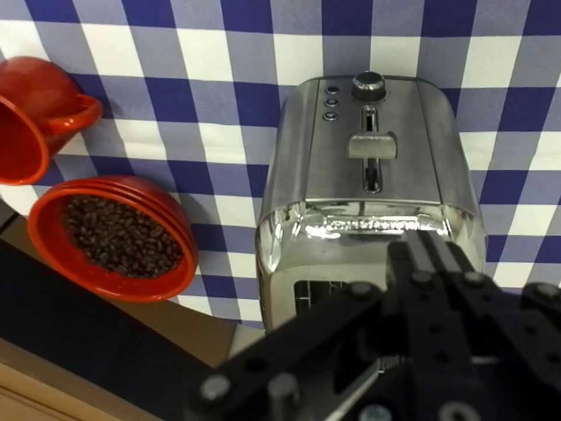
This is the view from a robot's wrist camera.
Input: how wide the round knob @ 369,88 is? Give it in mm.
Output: Approx. 24 mm
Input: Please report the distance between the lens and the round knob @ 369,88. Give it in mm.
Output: Approx. 320 mm
